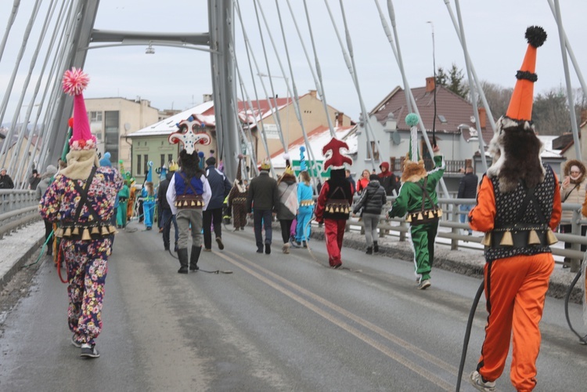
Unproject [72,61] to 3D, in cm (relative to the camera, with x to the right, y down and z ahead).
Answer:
(-847, -514, 3612)

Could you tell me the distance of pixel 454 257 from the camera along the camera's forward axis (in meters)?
15.1

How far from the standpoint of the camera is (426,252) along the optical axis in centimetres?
1177

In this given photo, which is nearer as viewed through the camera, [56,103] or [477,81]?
[477,81]

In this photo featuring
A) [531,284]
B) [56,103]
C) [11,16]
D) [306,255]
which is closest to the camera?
[531,284]

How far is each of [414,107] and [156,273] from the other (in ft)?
23.8

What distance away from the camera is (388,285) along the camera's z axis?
1225 centimetres

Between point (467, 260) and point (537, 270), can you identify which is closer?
point (537, 270)

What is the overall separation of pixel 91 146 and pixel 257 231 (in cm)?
1029

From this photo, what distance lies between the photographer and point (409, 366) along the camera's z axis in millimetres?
6895

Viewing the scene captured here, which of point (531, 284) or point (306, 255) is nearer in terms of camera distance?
point (531, 284)

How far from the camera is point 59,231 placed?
757cm

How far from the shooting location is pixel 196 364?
705cm

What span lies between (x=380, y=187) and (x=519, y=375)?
12.3 metres

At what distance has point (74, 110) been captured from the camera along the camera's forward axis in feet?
26.4

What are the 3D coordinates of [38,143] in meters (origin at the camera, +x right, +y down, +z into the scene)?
(-10.51, -2.18, 38.91)

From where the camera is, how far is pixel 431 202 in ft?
38.8

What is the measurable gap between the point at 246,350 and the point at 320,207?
24.8 feet

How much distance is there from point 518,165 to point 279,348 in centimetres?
270

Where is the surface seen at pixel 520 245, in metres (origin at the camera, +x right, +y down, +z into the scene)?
(1.43, 0.31, 5.94)

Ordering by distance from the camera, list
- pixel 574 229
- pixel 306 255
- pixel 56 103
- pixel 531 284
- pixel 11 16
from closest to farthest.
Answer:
pixel 531 284
pixel 574 229
pixel 306 255
pixel 11 16
pixel 56 103

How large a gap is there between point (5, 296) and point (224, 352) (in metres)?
4.61

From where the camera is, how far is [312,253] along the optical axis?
16625mm
